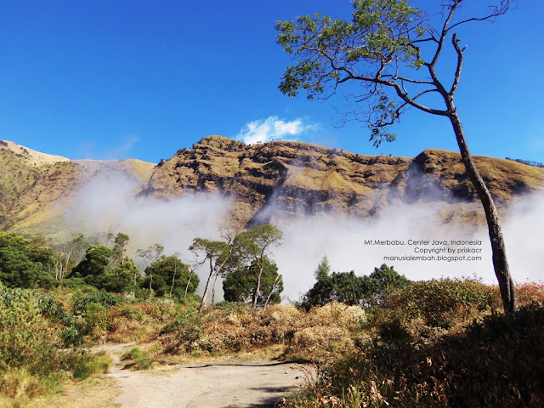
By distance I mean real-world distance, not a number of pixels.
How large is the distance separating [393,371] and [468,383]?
1.12 m

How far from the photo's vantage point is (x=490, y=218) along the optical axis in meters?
7.48

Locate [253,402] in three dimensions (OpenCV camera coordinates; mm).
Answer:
(-399, 4337, 6434)

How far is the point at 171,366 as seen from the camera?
11.0m

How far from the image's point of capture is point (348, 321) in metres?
13.5

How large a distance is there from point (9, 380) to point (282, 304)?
1302cm

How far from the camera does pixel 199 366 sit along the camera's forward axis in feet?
36.2

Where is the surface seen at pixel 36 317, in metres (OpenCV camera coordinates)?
(-6.39, 3.07, 7.97)

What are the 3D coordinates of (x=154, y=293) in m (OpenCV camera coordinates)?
(-21.80, 16.61, 54.53)

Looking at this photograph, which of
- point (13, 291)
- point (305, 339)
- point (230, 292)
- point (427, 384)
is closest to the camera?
point (427, 384)

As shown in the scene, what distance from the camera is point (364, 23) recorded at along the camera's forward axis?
29.8 ft

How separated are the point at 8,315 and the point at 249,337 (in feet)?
29.3

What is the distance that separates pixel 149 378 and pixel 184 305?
123 feet

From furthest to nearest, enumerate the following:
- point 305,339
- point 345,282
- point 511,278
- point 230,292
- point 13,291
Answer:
point 230,292 → point 345,282 → point 305,339 → point 13,291 → point 511,278

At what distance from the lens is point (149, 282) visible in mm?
59156

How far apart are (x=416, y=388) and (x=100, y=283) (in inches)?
2505

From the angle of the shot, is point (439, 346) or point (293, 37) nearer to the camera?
point (439, 346)

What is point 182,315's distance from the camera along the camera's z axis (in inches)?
808

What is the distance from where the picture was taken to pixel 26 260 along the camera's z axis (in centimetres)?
4603

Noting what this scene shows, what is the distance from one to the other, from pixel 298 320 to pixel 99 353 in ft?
27.9

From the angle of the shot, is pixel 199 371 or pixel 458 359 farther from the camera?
pixel 199 371

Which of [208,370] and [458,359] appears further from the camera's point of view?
[208,370]

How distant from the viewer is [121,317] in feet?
64.6
